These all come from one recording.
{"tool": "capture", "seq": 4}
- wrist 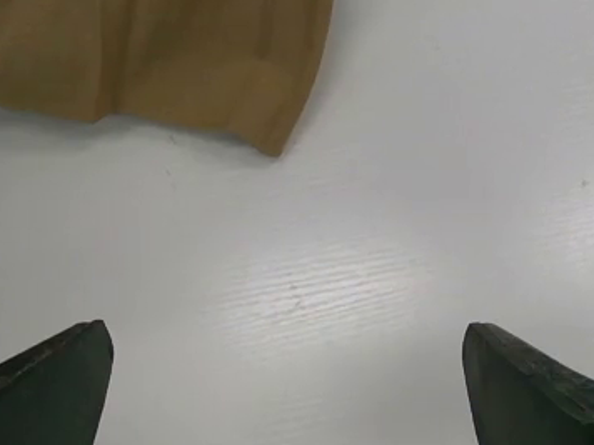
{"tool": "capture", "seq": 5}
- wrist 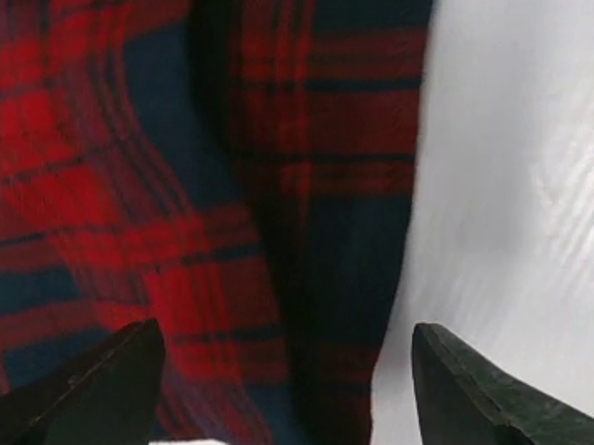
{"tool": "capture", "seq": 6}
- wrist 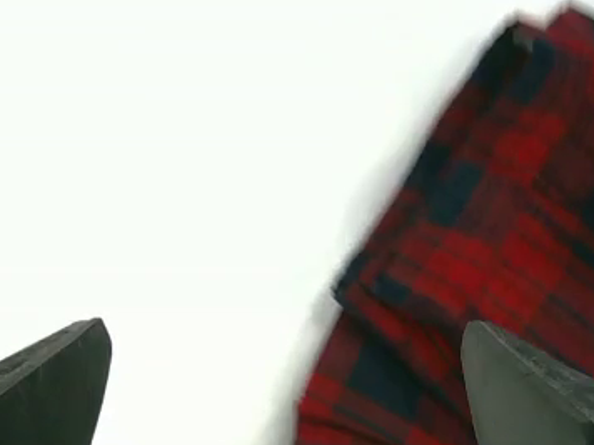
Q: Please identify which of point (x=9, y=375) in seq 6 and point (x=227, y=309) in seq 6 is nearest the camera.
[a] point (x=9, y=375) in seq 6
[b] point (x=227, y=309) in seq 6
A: a
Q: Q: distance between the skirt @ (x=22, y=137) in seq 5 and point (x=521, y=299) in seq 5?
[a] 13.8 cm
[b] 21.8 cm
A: a
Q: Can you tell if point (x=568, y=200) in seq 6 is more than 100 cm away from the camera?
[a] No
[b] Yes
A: a
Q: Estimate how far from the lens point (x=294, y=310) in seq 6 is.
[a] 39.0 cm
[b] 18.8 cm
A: a
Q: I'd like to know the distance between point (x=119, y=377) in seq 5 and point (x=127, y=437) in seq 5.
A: 1.3 cm.
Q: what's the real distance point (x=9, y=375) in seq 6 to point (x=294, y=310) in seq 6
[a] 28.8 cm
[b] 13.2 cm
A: a
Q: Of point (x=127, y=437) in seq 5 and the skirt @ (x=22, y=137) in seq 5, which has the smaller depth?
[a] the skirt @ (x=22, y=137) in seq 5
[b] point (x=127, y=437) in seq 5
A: b
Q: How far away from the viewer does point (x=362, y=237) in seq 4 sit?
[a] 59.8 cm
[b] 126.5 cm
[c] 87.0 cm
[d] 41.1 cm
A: d
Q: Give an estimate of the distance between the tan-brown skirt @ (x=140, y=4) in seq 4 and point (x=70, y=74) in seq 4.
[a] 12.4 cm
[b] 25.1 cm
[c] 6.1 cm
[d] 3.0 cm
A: c
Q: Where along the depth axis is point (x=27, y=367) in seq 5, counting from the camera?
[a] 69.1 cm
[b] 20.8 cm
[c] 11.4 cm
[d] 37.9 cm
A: b
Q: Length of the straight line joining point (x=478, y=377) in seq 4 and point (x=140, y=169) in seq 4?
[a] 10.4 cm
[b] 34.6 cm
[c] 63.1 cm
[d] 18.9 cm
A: b
